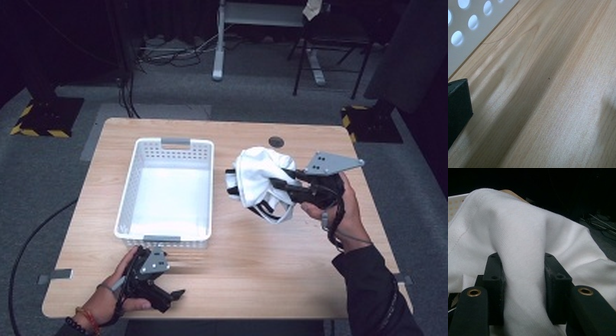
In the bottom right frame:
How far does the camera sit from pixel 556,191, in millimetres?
1635 millimetres.
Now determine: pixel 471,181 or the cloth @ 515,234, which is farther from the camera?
Pixel 471,181.
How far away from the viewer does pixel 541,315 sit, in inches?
3.0 inches.
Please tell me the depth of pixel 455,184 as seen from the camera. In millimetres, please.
1123 millimetres.
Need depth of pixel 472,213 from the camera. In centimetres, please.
11.4 centimetres.
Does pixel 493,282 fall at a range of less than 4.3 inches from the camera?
Yes.
